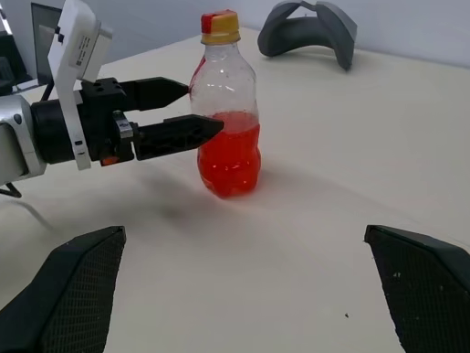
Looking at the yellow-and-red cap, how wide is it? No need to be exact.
Approx. 3 cm
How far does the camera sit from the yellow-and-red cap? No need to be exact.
Approx. 27 cm
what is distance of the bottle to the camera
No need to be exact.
Approx. 28 cm
